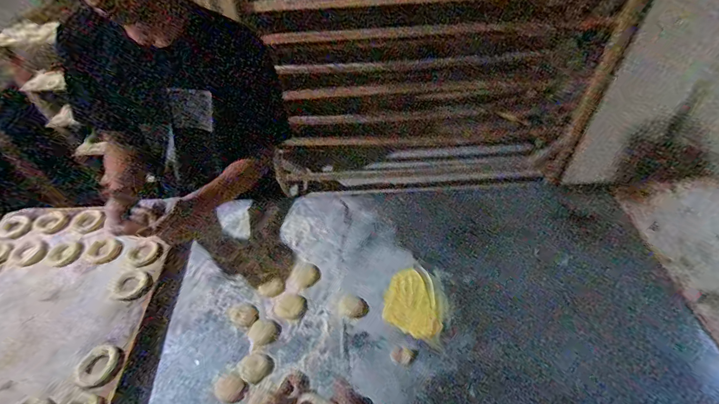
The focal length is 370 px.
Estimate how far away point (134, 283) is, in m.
0.735
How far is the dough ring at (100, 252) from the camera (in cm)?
80.3
